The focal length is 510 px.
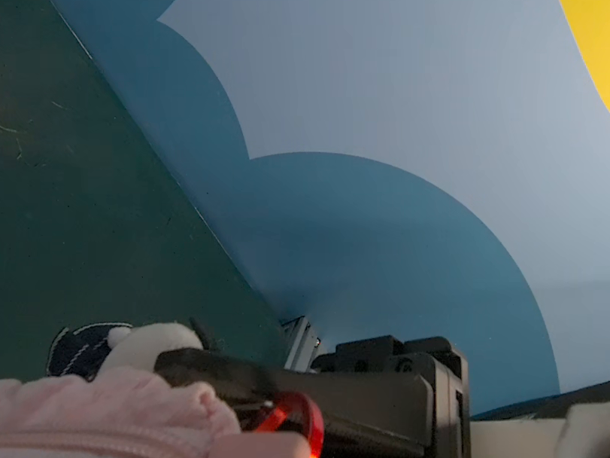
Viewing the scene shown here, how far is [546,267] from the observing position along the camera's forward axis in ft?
2.213

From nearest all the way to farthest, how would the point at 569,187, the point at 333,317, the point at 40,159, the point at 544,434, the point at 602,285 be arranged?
the point at 544,434
the point at 40,159
the point at 569,187
the point at 602,285
the point at 333,317

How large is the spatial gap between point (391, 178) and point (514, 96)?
174 mm

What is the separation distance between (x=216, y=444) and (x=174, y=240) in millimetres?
534

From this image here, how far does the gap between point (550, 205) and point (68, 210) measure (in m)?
0.563

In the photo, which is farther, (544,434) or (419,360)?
(419,360)

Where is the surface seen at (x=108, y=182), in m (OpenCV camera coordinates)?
(-0.223, -0.049, 0.564)

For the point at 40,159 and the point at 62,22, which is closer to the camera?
the point at 40,159

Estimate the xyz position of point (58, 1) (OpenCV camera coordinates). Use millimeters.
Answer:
(-329, -284, 648)

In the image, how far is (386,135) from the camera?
0.641m

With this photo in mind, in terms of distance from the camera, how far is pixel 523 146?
613mm

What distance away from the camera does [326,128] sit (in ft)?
2.139

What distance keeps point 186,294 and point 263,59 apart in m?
0.289

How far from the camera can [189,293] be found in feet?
2.001

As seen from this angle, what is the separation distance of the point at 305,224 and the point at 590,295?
389 millimetres

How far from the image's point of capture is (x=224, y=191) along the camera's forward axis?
722 millimetres

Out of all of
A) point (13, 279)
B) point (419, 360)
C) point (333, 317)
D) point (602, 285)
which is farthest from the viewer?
point (333, 317)

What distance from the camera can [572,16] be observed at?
1.773ft

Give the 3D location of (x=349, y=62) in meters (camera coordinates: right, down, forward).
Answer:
(0.054, -0.191, 0.609)

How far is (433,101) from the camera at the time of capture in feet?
2.003

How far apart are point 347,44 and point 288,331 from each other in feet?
1.297

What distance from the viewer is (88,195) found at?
0.534m

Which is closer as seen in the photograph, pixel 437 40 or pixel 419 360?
pixel 419 360
